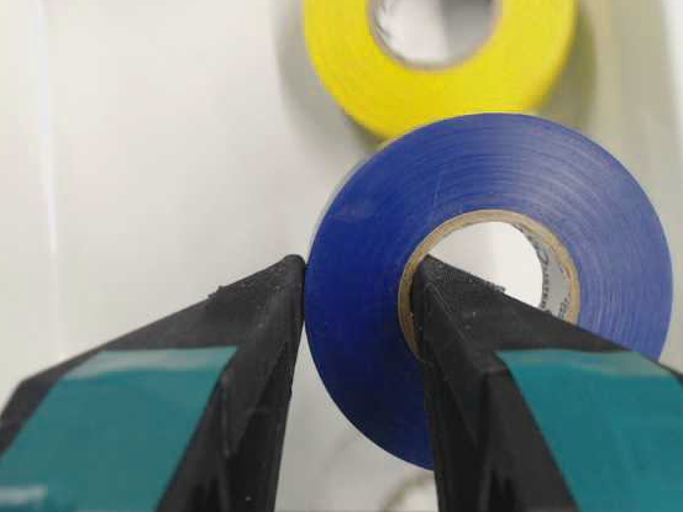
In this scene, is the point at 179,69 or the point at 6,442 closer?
the point at 6,442

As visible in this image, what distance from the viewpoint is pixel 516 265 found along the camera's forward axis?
22.2cm

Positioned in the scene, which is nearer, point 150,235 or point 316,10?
point 316,10

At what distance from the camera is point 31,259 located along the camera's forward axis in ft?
0.836

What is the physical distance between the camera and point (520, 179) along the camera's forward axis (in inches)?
6.06

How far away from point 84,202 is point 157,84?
46mm

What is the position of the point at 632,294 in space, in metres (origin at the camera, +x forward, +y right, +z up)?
(0.156, 0.058, -0.008)

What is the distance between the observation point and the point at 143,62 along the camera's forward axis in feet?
0.836

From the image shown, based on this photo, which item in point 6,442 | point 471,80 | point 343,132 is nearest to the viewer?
point 6,442

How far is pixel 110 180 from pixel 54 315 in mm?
48

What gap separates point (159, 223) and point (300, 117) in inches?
2.22

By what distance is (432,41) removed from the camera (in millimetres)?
232

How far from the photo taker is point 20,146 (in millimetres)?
259

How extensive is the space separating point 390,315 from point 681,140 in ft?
0.263

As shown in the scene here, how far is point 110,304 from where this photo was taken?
253 mm

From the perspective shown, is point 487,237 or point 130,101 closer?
point 487,237

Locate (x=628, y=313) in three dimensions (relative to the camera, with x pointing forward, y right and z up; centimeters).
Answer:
(15.7, 5.7, -1.2)

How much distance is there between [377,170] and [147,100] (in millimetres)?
127

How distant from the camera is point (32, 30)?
26.6cm

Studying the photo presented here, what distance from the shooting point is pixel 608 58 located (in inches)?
8.32

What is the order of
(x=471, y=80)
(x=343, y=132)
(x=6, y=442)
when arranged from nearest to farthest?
(x=6, y=442)
(x=471, y=80)
(x=343, y=132)

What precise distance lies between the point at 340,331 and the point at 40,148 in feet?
0.510

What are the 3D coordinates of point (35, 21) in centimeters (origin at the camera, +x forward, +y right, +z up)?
(26.6, -10.5, 8.0)
